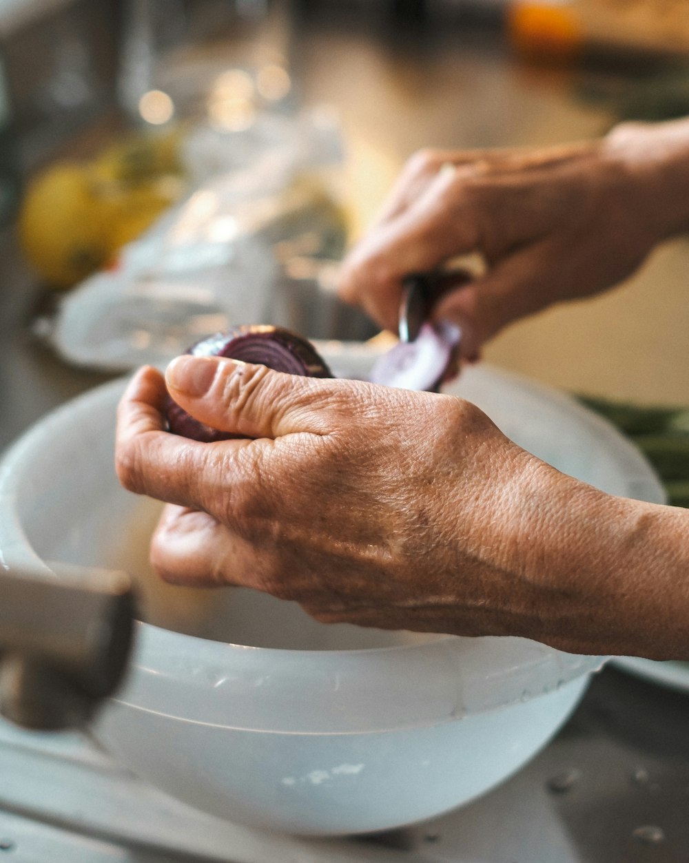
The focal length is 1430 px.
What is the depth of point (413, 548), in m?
0.454
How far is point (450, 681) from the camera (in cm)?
46.2
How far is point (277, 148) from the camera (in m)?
0.994
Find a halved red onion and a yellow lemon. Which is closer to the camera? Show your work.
Halved red onion: pixel (253, 352), depth: about 52.4 cm
Yellow lemon: pixel (64, 224), depth: about 87.7 cm
Comparison: 52.4 < 87.7
Closer to the camera: halved red onion
